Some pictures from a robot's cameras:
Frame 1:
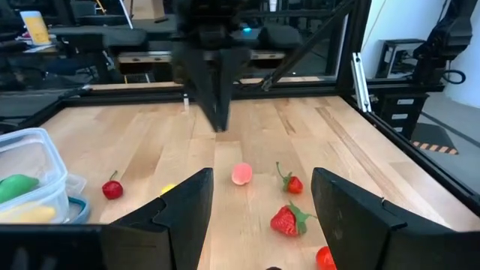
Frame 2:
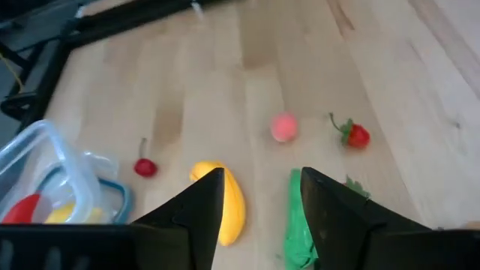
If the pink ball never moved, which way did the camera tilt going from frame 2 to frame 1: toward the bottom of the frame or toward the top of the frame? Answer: toward the top of the frame
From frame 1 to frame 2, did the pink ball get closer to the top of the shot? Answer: yes
